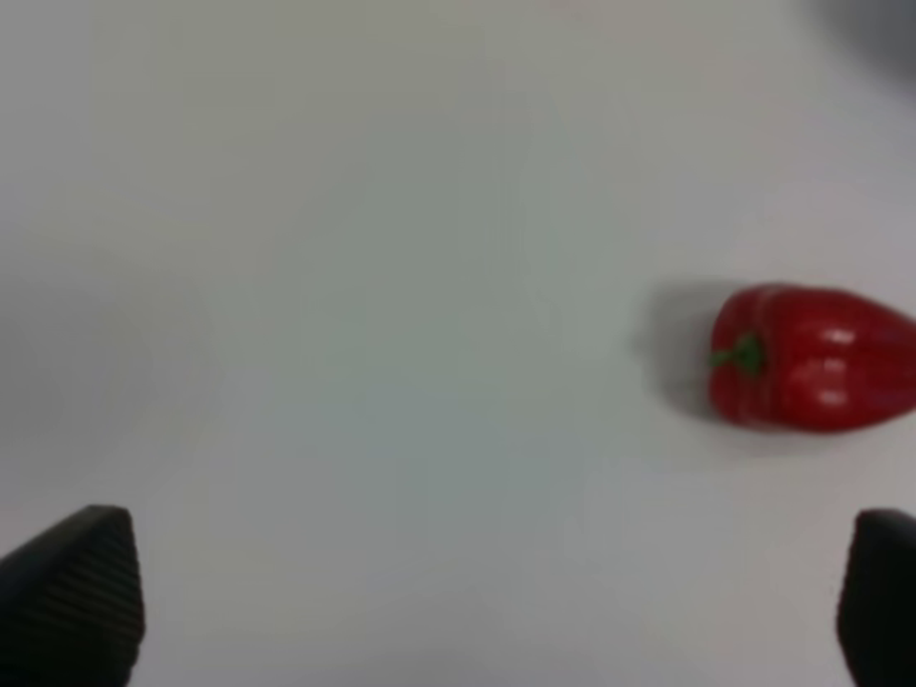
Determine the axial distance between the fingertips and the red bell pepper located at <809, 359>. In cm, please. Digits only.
24.6

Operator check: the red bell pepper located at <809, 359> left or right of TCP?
right

